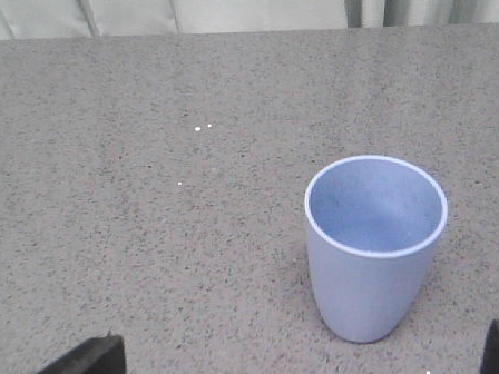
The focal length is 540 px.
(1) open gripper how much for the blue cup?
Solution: 69 millimetres.
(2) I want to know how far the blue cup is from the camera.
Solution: 350 millimetres.
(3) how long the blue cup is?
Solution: 117 millimetres.
